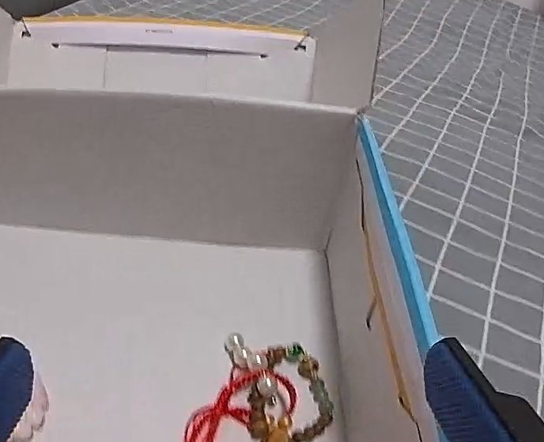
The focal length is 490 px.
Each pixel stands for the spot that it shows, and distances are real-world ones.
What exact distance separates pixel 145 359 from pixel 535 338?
282 millimetres

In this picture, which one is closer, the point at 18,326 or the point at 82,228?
the point at 18,326

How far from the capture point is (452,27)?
2.937 ft

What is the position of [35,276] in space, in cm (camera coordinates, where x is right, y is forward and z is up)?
(-16.5, 31.3, -4.0)

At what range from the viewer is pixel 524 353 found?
313 millimetres

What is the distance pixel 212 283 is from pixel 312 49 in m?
0.308

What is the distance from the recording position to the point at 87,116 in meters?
0.287

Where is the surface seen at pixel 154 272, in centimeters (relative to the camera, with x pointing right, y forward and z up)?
(-8.2, 33.3, -3.6)

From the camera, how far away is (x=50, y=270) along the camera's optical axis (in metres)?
0.320

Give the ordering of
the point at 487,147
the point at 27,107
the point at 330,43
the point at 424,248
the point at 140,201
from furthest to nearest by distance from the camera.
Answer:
the point at 487,147, the point at 330,43, the point at 424,248, the point at 140,201, the point at 27,107

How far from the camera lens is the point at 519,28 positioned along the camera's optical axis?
92.9cm

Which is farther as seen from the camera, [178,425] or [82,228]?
[82,228]

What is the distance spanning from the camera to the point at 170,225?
348 millimetres

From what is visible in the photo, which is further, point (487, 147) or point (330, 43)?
point (487, 147)

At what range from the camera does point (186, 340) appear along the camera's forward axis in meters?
0.296

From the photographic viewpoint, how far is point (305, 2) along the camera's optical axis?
0.915 meters

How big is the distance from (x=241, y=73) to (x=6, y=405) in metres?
0.463

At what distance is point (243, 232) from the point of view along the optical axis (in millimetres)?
354

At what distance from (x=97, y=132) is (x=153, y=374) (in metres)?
0.155

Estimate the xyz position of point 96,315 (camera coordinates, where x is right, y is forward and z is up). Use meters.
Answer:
(-0.113, 0.298, -0.062)

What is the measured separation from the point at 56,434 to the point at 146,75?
38.1 cm

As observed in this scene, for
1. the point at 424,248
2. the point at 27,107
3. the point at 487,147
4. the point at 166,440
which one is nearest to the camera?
the point at 166,440

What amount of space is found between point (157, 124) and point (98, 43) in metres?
0.263
